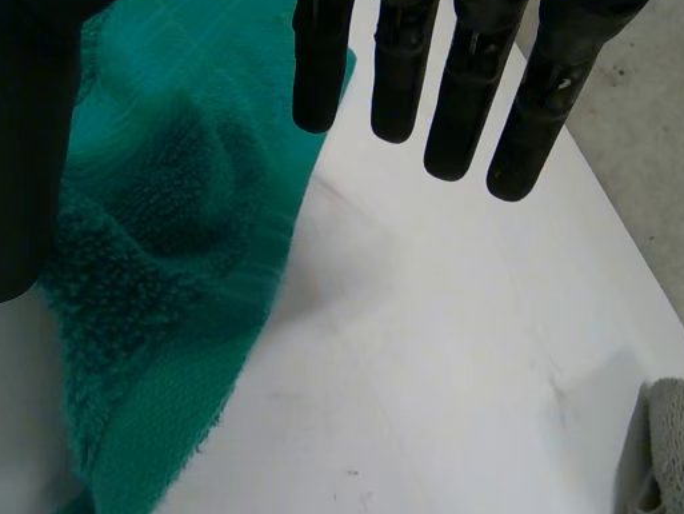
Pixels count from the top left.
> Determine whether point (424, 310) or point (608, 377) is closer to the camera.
Point (424, 310).
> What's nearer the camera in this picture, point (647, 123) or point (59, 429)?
Point (59, 429).
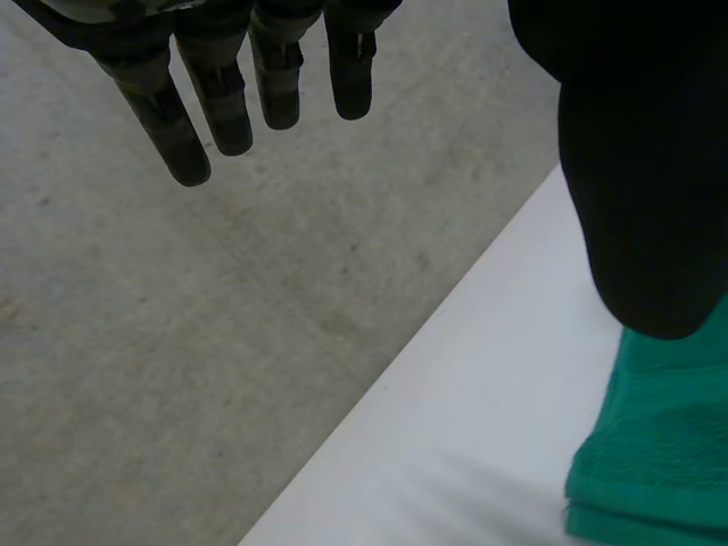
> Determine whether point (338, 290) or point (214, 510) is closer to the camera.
Point (214, 510).
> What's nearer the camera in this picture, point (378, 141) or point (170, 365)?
Point (170, 365).
